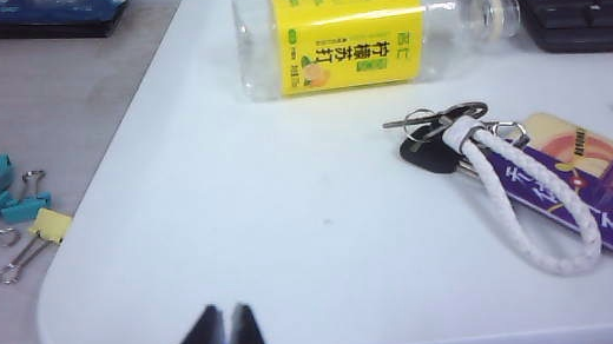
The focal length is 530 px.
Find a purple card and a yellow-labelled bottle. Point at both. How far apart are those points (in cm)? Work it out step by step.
Purple card: pixel (592, 187), depth ≈ 23.8 cm
Yellow-labelled bottle: pixel (351, 34), depth ≈ 30.3 cm
Gap in the image plane ≈ 12.4 cm
Depth gap = 30.3 - 23.8 = 6.5 cm
Distance = √(gap in the image plane² + depth gap²) = √(12.4² + 6.5²) = 14.0 cm
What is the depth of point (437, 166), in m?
0.26
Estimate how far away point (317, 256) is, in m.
0.23
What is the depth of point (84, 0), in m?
0.57
